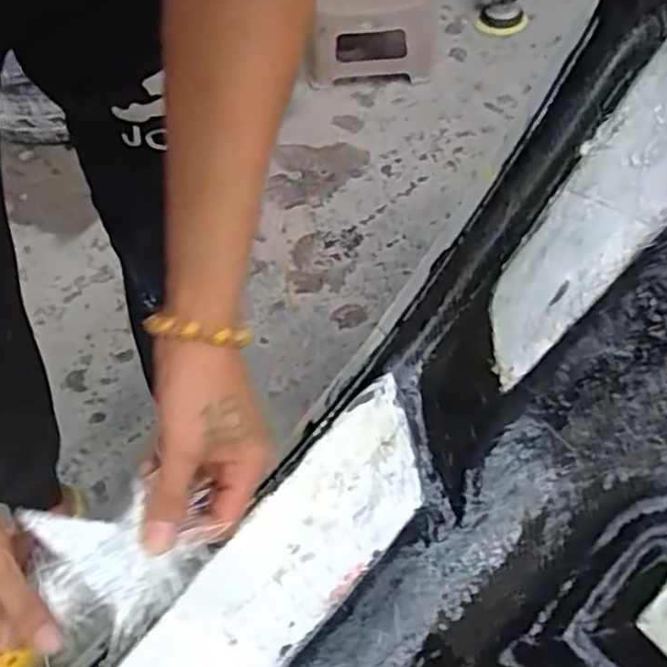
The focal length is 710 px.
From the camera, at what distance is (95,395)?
1.114 metres

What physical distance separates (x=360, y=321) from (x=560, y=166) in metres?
0.508

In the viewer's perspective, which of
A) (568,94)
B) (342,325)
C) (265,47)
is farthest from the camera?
(342,325)

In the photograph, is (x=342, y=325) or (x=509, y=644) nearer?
(x=509, y=644)

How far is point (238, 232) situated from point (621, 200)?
1.380 ft

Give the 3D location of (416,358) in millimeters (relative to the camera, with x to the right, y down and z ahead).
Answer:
(90, 26, 785)

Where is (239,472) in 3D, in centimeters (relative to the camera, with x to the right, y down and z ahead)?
(-5.8, 8.4, 43.0)

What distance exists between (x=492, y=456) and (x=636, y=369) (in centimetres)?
16.1

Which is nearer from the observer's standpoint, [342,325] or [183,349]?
[183,349]

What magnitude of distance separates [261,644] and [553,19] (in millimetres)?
1454

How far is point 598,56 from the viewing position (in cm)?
72.7

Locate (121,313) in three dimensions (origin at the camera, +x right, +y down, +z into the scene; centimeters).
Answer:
(-36.5, -3.6, 120.0)

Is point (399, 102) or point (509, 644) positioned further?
point (399, 102)

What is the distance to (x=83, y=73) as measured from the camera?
0.564m

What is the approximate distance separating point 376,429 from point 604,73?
42.2cm

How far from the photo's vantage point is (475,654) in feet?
2.153

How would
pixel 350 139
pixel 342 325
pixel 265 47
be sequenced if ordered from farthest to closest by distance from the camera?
pixel 350 139 > pixel 342 325 > pixel 265 47

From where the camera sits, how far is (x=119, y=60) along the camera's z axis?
0.553 m

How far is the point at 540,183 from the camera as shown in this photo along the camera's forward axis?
2.441 ft

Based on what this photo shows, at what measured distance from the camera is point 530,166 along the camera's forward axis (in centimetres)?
75.5

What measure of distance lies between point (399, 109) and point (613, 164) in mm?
879

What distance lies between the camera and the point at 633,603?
0.605 m

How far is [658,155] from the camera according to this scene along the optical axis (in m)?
0.657
